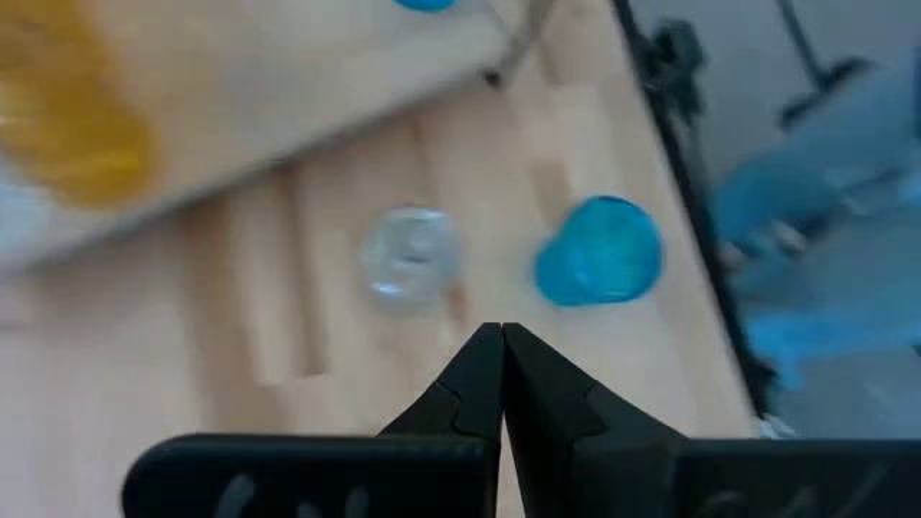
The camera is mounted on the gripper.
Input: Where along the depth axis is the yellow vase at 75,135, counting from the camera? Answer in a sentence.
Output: The z-distance from the camera to the yellow vase at 75,135 is 26.7 centimeters.
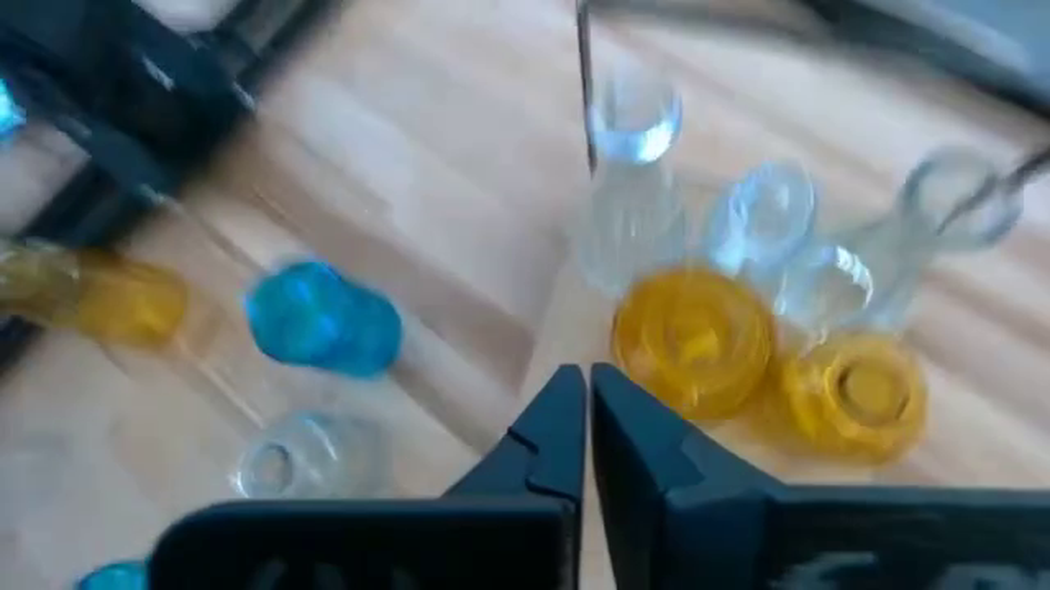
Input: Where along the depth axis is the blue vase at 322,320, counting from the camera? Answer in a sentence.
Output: The z-distance from the camera to the blue vase at 322,320 is 30.6 centimeters.
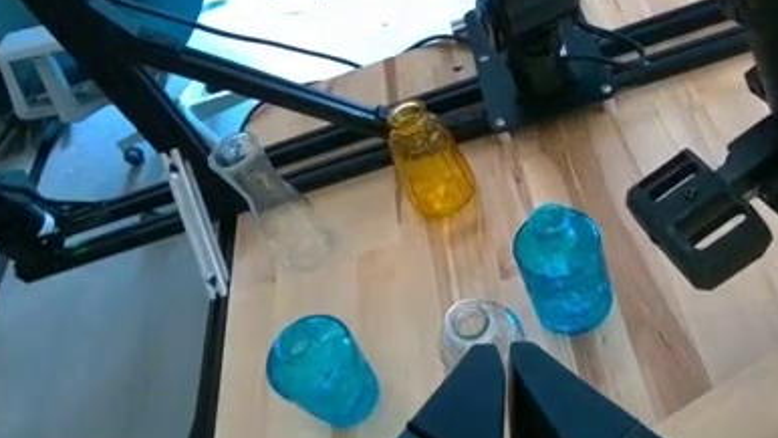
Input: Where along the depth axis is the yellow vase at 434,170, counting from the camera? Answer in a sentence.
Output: The z-distance from the camera to the yellow vase at 434,170 is 59.3 centimeters.
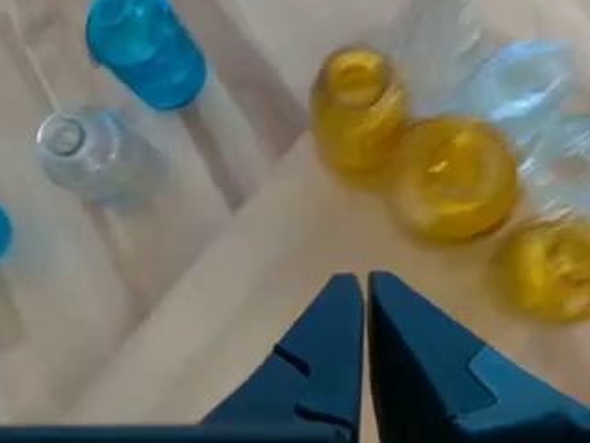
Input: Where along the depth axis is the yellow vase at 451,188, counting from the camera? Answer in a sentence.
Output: The z-distance from the camera to the yellow vase at 451,188 is 30.3 centimeters.
